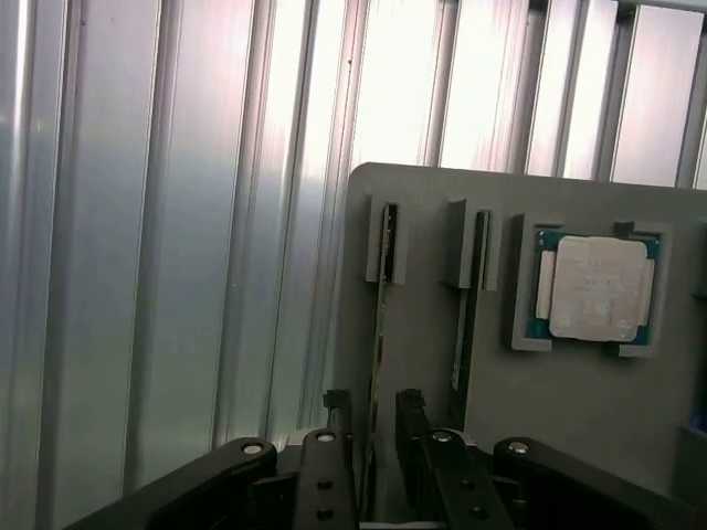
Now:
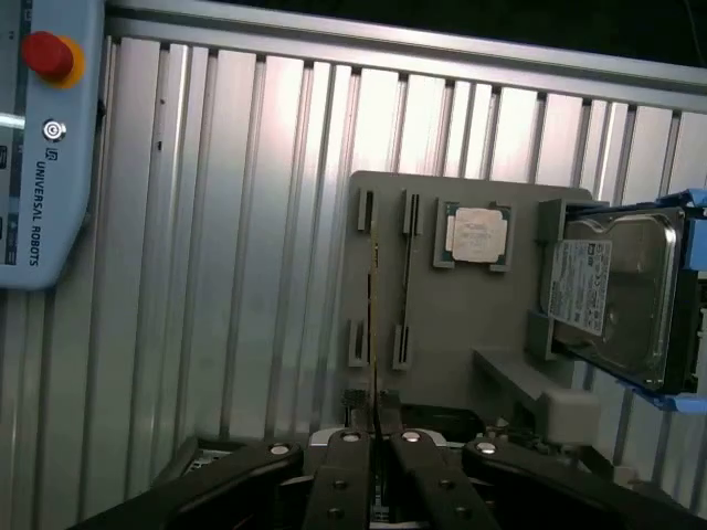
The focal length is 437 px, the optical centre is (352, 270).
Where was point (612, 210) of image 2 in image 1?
out of view
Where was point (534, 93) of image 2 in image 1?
[698, 17]
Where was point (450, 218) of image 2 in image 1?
[545, 255]
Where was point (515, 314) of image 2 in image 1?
[656, 430]
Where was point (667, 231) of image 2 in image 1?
out of view
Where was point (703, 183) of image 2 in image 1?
out of view
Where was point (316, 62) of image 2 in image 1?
out of view
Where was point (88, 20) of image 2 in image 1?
out of view
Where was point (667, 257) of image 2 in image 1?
out of view
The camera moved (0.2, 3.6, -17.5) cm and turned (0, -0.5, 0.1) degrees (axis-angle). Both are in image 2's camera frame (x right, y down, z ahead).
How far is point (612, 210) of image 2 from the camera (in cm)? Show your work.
Match in image 1: out of view, so can't triangulate
Depth: about 28.6 cm
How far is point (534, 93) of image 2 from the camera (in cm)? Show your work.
Match in image 1: (698, 17)
Lens distortion: small
Without the rotation = (698, 17) rotated by (0, 0.5, -0.1) degrees = (704, 15)
Shift in x = 704 - 534 = 170 px
Pixels from centre = 704 - 352 = 352 px
Depth = (focal length * move right - pixels from centre * move ahead) / shift = (437 * 0.2 - 352 * (-17.5)) / 170 = (87.4 - (-6160)) / 170 = 6247.4 / 170 = 36.7 cm
